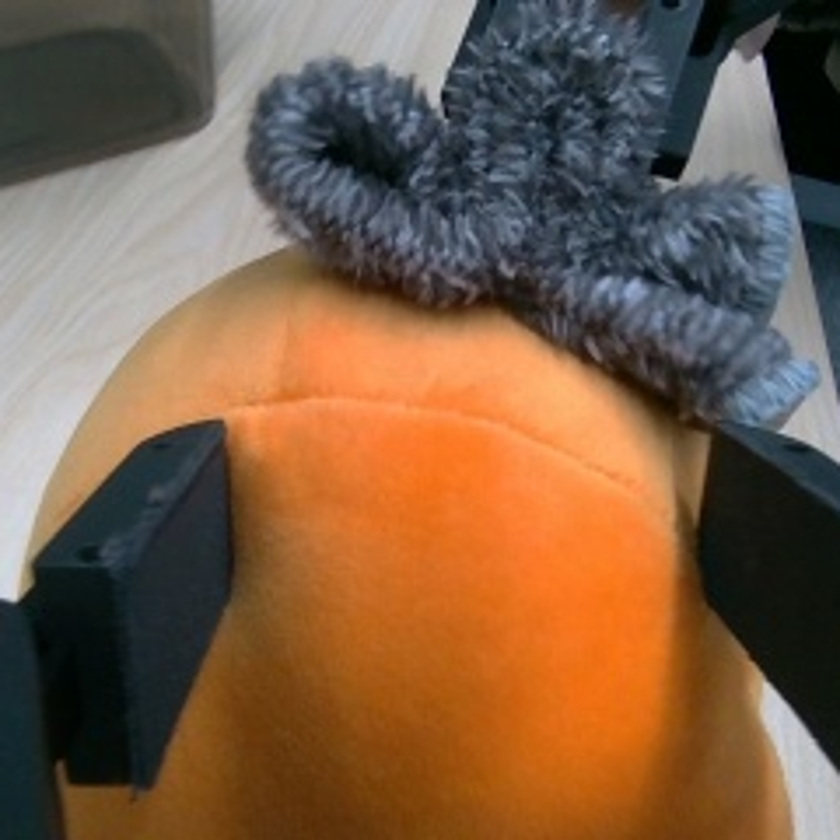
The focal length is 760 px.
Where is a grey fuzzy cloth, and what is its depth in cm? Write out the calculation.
Pixel: (495, 201)
Edges: (304, 73), (787, 269)
Apparent size = sqrt((787 - 304)^2 + (269 - 73)^2) = 521 px
Actual size: about 7.3 cm
Depth = focal length * actual size / apparent size = 760 * 7.3 / 521 = 10.6 cm
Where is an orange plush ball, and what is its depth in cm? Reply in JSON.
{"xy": [477, 677], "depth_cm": 8.4}
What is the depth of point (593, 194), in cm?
10.8
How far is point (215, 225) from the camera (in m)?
0.298
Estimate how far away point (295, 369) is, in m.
0.092
